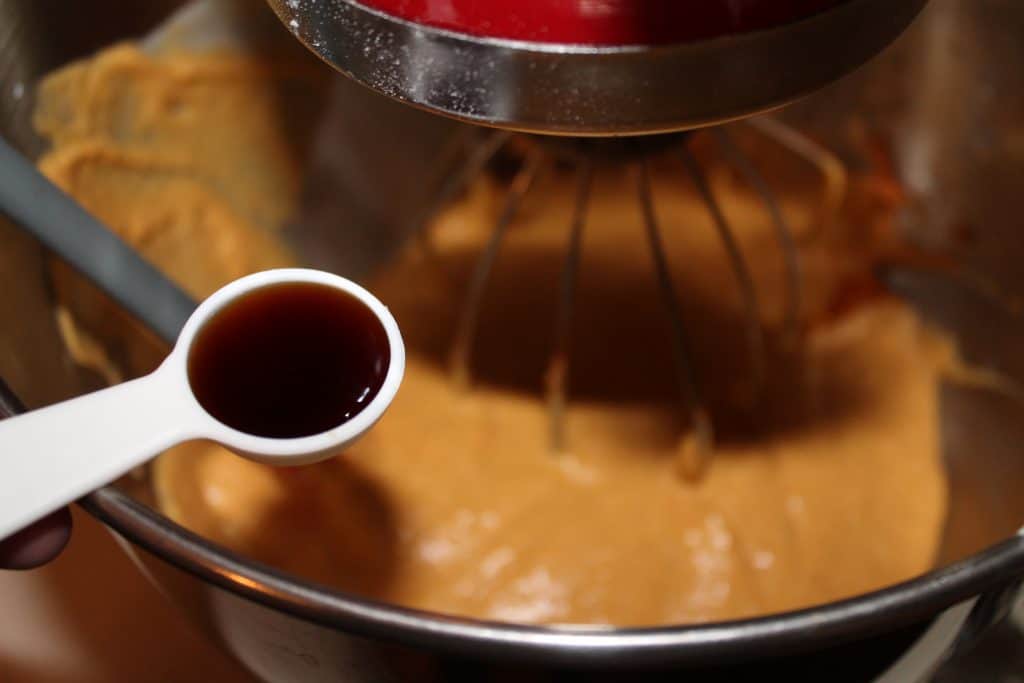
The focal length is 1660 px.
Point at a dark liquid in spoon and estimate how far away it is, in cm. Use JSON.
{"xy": [289, 360], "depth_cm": 25.7}
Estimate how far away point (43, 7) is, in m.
0.310
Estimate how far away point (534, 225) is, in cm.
39.0
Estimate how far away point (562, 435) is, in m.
0.356
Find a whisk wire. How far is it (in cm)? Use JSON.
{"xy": [680, 345], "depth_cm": 32.3}
